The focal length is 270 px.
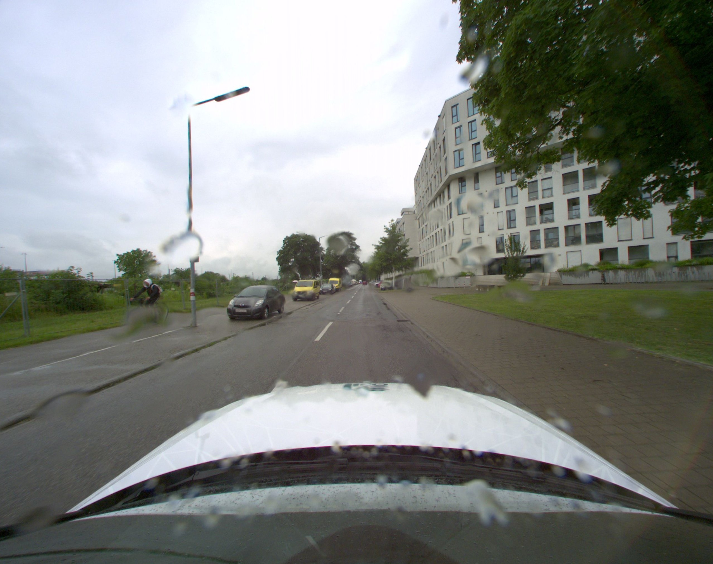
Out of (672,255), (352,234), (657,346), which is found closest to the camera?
(657,346)

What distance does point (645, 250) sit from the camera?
27.1 metres

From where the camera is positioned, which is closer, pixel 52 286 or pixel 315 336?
pixel 315 336

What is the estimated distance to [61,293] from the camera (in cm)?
1662

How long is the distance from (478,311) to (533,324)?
3.47 m

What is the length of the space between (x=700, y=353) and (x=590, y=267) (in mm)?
28601

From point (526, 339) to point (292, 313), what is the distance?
10817 mm

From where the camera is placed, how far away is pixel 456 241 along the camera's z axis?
3822 centimetres

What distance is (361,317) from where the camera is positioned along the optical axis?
35.6ft

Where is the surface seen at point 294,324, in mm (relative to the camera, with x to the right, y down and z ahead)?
(-2214, 1502, 9723)

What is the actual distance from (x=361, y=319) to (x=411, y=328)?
245 cm

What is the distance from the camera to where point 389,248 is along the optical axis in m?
38.5

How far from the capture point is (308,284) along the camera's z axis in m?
28.3

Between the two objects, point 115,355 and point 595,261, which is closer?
point 115,355

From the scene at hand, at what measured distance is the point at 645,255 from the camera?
27.1m

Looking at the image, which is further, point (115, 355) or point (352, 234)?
point (352, 234)

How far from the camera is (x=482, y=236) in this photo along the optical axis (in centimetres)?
3597

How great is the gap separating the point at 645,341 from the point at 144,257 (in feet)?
318

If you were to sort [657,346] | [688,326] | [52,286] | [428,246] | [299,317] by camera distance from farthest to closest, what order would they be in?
[428,246] → [52,286] → [299,317] → [688,326] → [657,346]

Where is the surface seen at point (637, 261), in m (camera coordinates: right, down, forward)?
(26.30, -1.85, 24.72)

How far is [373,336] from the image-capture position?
23.3ft

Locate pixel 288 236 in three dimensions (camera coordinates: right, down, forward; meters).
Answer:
(-18.65, -12.35, 75.49)

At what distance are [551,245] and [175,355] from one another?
3668 cm
